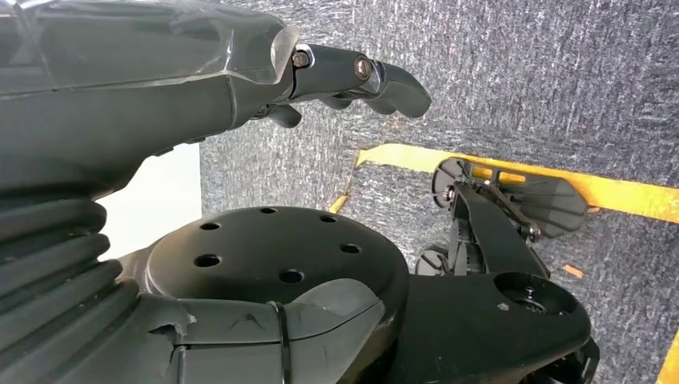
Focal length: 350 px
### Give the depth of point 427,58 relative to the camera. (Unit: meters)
0.408 meters.

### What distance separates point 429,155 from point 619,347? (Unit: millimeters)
290 millimeters.

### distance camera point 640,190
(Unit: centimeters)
32.4 centimeters.

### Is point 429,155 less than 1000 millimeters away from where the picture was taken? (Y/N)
Y.

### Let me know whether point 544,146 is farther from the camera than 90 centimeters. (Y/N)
N.

